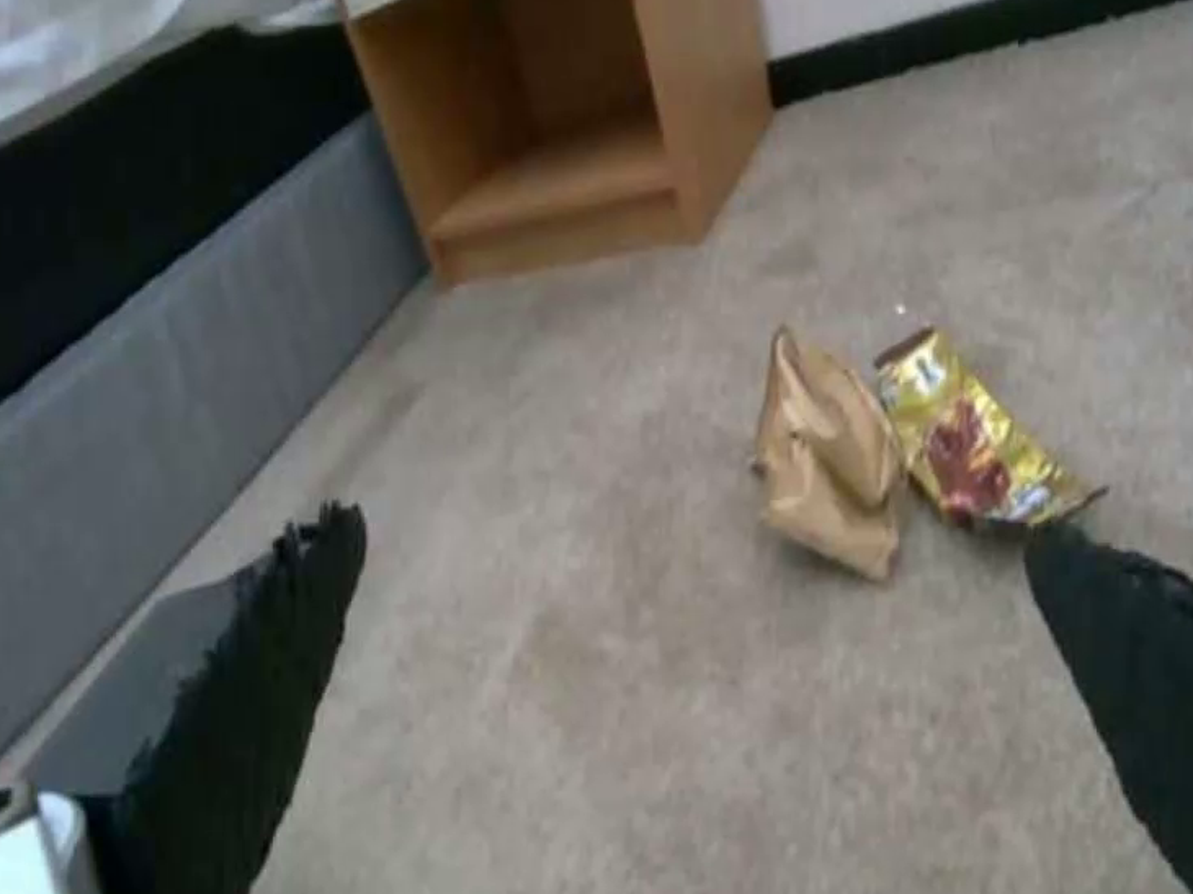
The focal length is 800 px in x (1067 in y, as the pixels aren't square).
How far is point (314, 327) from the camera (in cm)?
99.7
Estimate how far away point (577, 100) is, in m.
1.225
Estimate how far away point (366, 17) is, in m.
0.980
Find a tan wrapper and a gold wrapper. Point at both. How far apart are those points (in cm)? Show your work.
Tan wrapper: at (831, 464), depth ~ 49.4 cm
Gold wrapper: at (987, 476), depth ~ 50.9 cm
Gap in the image plane ~ 10.5 cm
Depth gap = 50.9 - 49.4 = 1.5 cm
Distance = sqrt(gap in the image plane**2 + depth gap**2) = sqrt(10.5**2 + 1.5**2) = 10.6 cm
